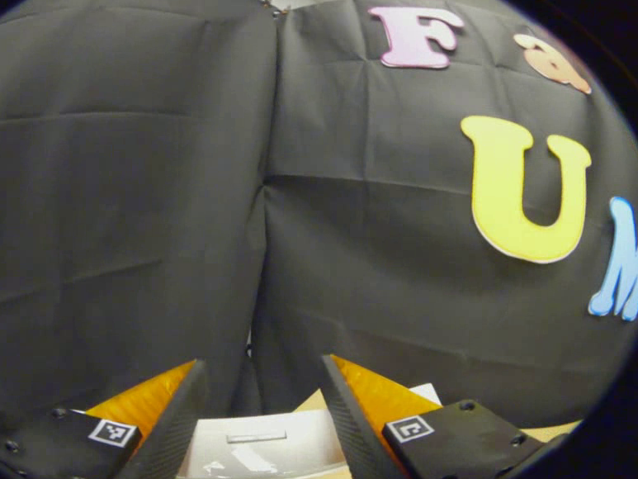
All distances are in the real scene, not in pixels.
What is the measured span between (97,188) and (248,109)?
0.47m

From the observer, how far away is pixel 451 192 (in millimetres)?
550

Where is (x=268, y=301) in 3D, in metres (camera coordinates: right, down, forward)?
(-0.165, 0.239, 0.853)

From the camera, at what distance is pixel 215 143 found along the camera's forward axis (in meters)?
0.60

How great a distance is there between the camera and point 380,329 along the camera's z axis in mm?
669

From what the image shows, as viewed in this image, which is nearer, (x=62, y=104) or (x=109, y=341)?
(x=62, y=104)

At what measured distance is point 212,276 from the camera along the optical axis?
0.67 metres

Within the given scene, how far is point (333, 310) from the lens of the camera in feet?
2.41

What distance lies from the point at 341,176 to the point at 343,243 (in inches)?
7.79

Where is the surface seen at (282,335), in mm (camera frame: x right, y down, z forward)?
(-113, 374, 843)

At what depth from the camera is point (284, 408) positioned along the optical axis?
89.3 centimetres

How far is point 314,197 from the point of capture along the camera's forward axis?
71.6 cm

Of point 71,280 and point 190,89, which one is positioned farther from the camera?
point 190,89

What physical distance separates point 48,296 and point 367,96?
3.178 feet

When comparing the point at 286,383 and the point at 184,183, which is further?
the point at 286,383

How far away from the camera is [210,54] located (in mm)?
520

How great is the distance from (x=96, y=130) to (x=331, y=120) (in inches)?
23.09

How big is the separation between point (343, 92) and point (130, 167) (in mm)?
597

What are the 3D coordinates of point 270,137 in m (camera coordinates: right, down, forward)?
(-0.132, -0.348, 0.727)

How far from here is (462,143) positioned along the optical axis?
20.42 inches

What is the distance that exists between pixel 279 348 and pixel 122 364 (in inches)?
21.13

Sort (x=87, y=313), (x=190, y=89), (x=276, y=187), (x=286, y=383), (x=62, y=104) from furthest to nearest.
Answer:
(x=286, y=383) → (x=276, y=187) → (x=190, y=89) → (x=87, y=313) → (x=62, y=104)

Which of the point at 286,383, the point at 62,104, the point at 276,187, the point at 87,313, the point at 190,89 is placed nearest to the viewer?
the point at 62,104
